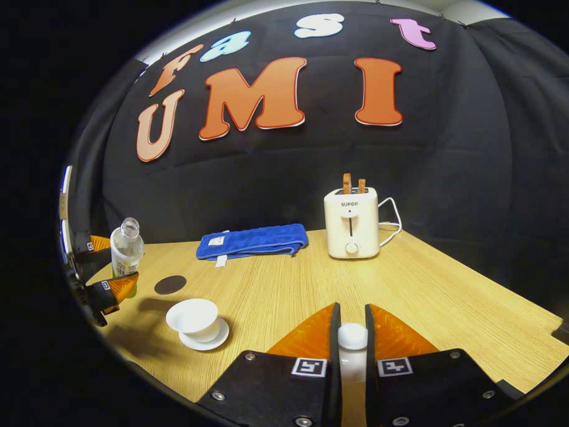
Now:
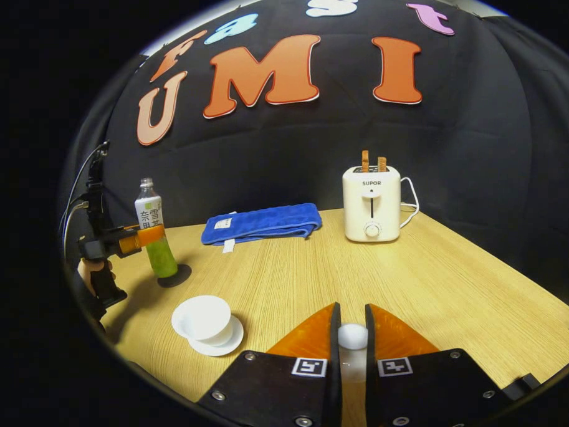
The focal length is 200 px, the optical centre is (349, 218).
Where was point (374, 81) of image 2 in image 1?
[356, 104]
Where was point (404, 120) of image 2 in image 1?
[385, 142]
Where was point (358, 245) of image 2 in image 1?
[339, 262]
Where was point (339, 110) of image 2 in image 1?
[324, 135]
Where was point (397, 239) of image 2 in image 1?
[376, 255]
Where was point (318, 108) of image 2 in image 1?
[304, 132]
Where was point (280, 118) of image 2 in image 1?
[269, 142]
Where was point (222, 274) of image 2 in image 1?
[214, 285]
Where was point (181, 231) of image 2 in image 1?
[177, 246]
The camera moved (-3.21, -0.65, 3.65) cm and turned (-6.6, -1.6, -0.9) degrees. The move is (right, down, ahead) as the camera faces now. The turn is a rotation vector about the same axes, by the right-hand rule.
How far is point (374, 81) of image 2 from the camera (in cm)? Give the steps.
In image 1: (356, 104)
Lens distortion: too large to triangulate
Estimated depth ≈ 50.8 cm
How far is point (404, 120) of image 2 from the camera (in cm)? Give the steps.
In image 1: (385, 142)
Lens distortion: too large to triangulate
Estimated depth ≈ 59.9 cm
